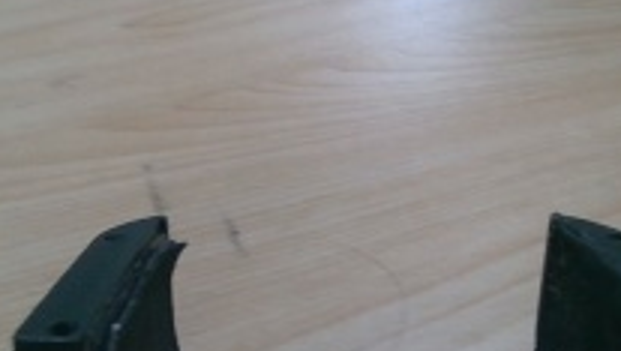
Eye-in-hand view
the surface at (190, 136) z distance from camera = 9.3 inches
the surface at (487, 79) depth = 10.4 inches
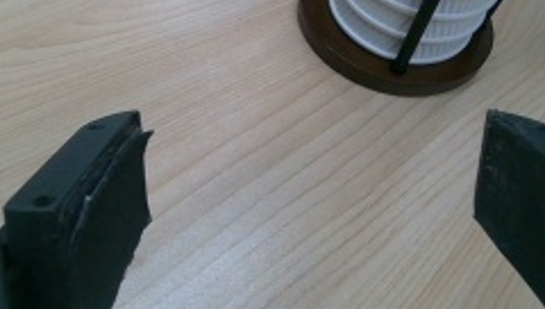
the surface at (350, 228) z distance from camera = 8.1 inches
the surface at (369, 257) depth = 7.9 inches
